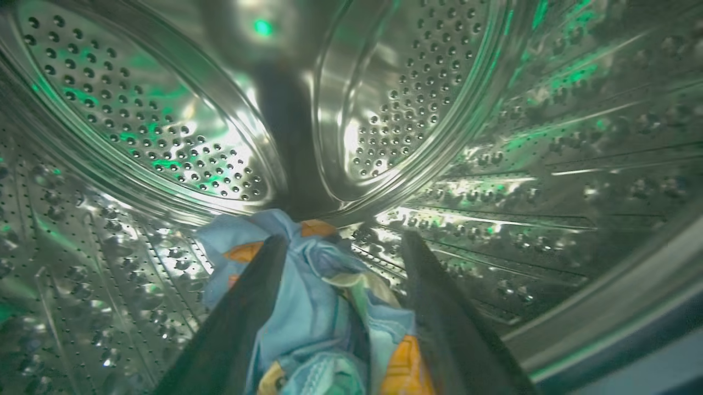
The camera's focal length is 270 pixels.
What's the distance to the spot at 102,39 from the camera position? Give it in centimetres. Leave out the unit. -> 23
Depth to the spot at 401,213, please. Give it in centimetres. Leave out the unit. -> 34
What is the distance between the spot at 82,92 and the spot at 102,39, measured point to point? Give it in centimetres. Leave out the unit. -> 6
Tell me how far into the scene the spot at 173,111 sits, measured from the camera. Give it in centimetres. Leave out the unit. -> 28
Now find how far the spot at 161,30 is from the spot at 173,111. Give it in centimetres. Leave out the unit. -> 8
